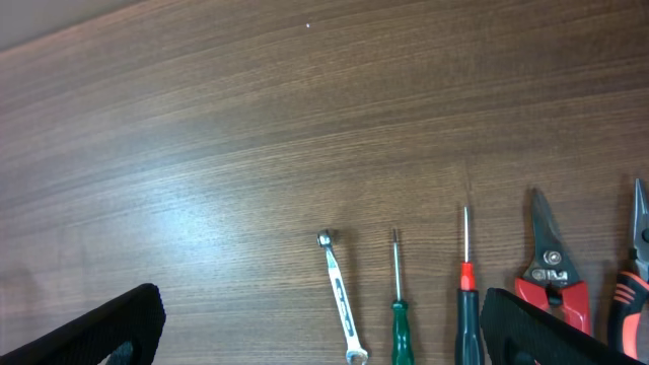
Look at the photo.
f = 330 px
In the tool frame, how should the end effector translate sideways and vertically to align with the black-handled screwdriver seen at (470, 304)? 12 centimetres to the right, then 14 centimetres down
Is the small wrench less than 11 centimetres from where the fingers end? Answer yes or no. no
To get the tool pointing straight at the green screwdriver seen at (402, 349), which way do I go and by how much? 7 centimetres to the right, then 18 centimetres down
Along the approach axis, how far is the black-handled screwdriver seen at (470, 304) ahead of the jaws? approx. 14 centimetres
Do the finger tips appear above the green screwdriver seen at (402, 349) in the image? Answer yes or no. yes
